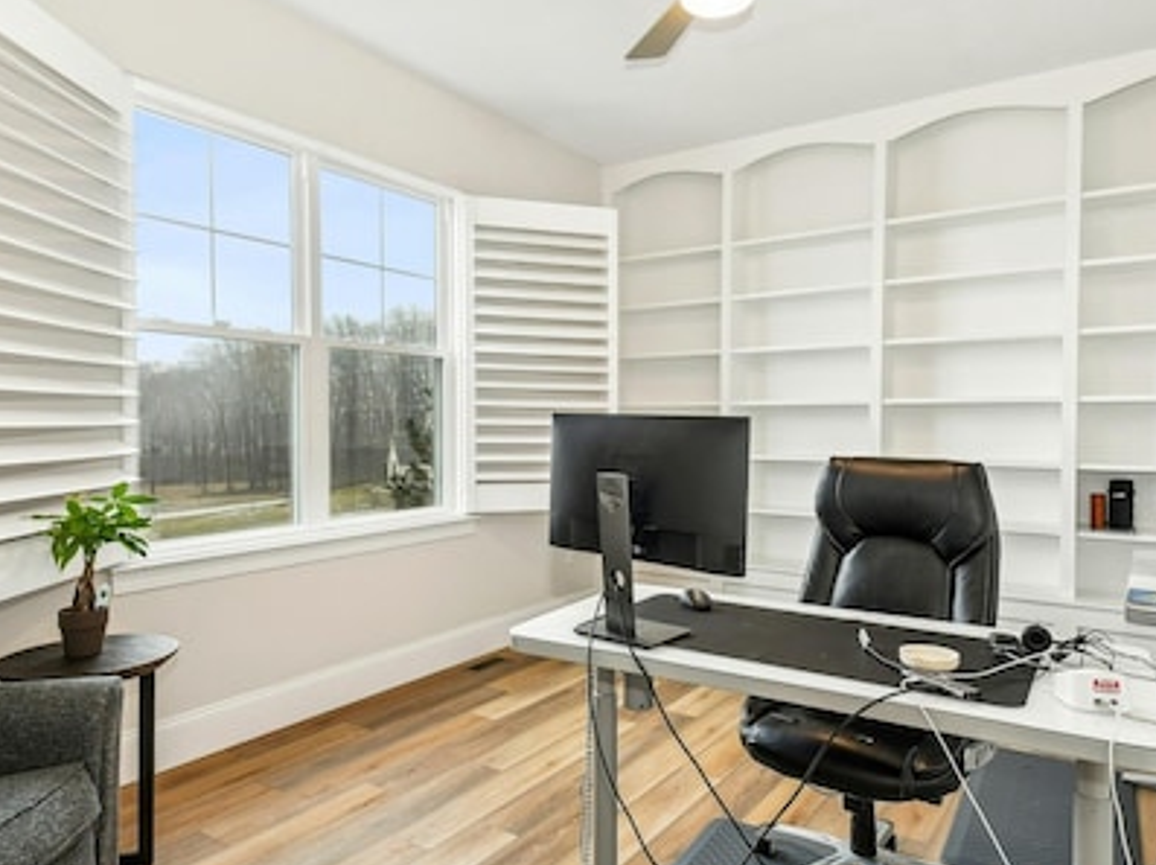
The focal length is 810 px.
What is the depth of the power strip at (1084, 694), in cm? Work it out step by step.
Edges: (1052, 686), (1124, 694)
Real size ≈ 12.4 cm
Size in pixels = √((1124 − 1052)² + (694 − 686)²) = 72 px
Depth = focal length × real size ÷ size in pixels = 810 × 12.4 ÷ 72 = 139.5 cm
